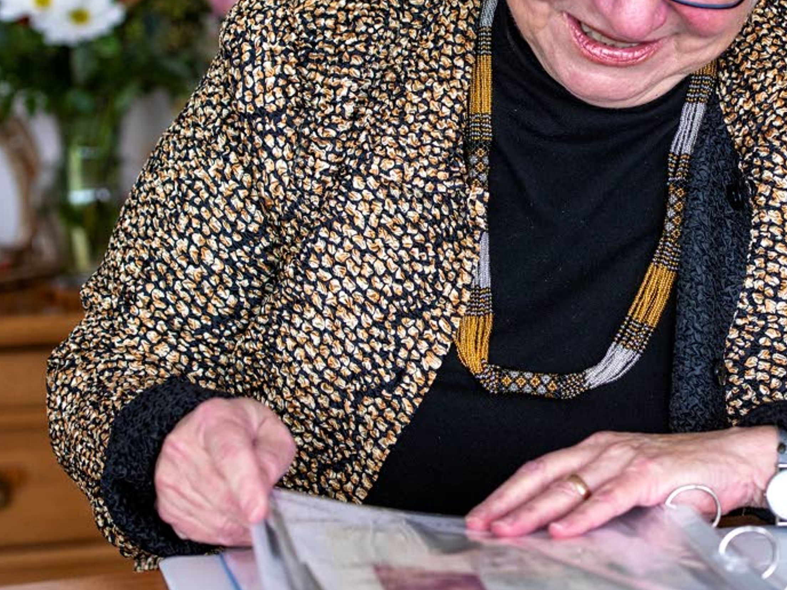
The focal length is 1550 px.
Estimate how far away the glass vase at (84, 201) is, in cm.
204.1
